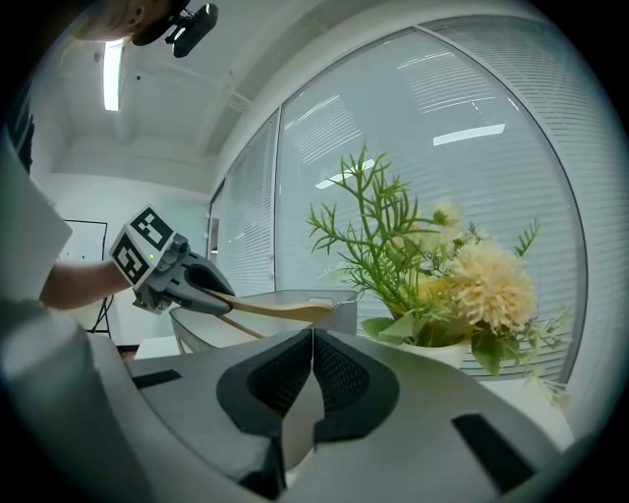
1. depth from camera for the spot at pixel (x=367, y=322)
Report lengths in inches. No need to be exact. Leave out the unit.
4
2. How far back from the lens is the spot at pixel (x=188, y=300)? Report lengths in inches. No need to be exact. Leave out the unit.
6
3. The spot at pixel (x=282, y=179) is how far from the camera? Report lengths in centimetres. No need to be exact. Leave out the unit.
75
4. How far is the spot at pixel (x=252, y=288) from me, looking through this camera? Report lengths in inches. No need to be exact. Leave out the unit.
35
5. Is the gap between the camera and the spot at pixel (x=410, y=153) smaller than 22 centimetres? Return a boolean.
False
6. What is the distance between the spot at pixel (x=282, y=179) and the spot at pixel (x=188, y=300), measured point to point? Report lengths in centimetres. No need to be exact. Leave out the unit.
75
